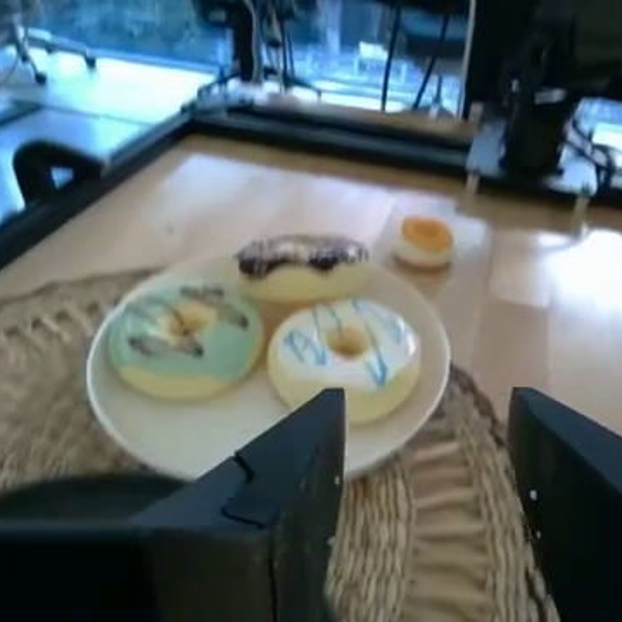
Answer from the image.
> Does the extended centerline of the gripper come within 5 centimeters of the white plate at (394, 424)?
No
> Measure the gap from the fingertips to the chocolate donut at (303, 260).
~21.7 centimeters
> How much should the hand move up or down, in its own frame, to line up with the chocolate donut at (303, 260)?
2.2 centimeters down
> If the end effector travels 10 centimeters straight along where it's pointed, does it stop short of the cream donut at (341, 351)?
Yes
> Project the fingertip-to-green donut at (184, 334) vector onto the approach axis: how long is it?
~18.9 centimeters
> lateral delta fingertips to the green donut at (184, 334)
12.0 centimeters left
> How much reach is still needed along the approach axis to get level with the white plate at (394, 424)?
~15.3 centimeters
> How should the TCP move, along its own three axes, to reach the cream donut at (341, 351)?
3.2 centimeters left / 6.4 centimeters down / 17.7 centimeters forward
